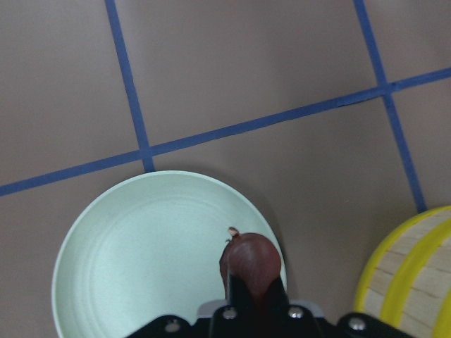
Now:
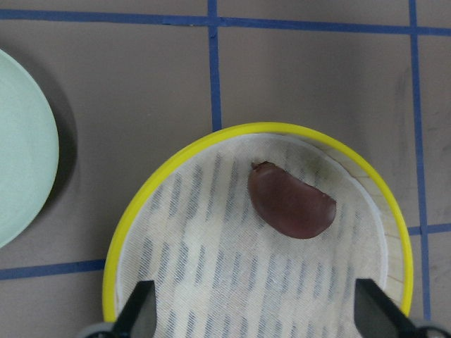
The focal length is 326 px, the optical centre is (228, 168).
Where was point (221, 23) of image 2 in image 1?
[394, 88]
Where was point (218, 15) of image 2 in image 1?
[389, 81]
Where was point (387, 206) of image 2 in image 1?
out of view
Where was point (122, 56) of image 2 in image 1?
[307, 149]
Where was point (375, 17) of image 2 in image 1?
out of view
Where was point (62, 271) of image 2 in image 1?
out of view
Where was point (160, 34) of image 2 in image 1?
[337, 117]
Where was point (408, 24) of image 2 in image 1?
out of view
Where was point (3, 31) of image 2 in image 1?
[195, 155]
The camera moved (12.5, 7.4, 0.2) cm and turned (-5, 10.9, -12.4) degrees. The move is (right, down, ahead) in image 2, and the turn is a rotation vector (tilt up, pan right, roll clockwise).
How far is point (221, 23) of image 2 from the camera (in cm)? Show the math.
In image 1: (394, 88)
Lens distortion: small
Corrected for the turn = (394, 88) rotated by (5, -10.9, 12.4) degrees = (340, 94)
Shift in x = 340 - 221 = 119 px
Pixels from centre = 340 - 228 = 112 px
Depth = (focal length × move right - pixels from centre × move ahead) / shift = (326 × 12.5 - 112 × 0.2) / 119 = (4075 - 22.4) / 119 = 4052.6 / 119 = 34.1 cm
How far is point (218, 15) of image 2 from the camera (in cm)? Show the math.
In image 1: (389, 81)
Lens distortion: small
Corrected for the turn = (389, 81) rotated by (5, -10.9, 12.4) degrees = (337, 86)
Shift in x = 337 - 218 = 119 px
Pixels from centre = 337 - 228 = 109 px
Depth = (focal length × move right - pixels from centre × move ahead) / shift = (326 × 12.5 - 109 × 0.2) / 119 = (4075 - 21.8) / 119 = 4053.2 / 119 = 34.1 cm
